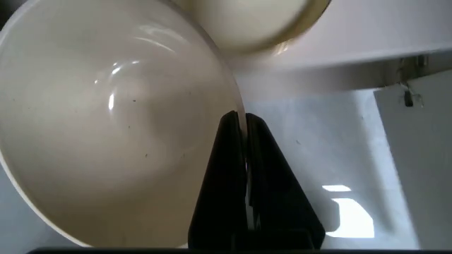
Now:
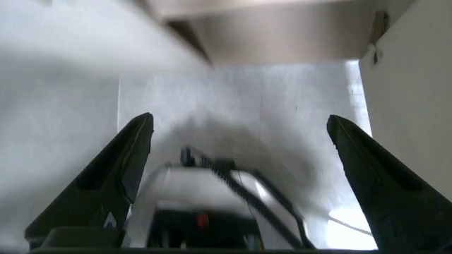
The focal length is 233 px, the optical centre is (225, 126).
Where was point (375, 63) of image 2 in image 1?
[402, 103]
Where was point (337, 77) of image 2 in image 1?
[341, 103]
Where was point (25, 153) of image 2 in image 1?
out of view
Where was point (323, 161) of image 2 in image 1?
[335, 201]
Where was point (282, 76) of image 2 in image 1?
[276, 106]
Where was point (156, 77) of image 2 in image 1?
hidden
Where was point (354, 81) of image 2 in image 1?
[361, 106]
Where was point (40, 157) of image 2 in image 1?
out of view
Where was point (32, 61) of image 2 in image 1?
out of view
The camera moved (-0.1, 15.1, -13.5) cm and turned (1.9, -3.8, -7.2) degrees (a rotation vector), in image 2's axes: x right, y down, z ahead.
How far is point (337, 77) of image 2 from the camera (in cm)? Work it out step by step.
In image 1: (341, 103)
Lens distortion: small
Corrected for the turn = (341, 103) rotated by (-1.9, 3.8, 7.2) degrees = (362, 126)
Disparity in y = 126 - 77 = 49 px
Pixels from centre = 126 - 126 = 0 px
Depth = (focal length * move down - pixels from centre * move ahead) / disparity = (233 * 15.1 - 0 * (-13.5)) / 49 = (3518.3 - 0) / 49 = 3518.3 / 49 = 71.8 cm
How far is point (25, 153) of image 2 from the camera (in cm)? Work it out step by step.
In image 1: out of view, so can't triangulate
Depth ~ 61.5 cm
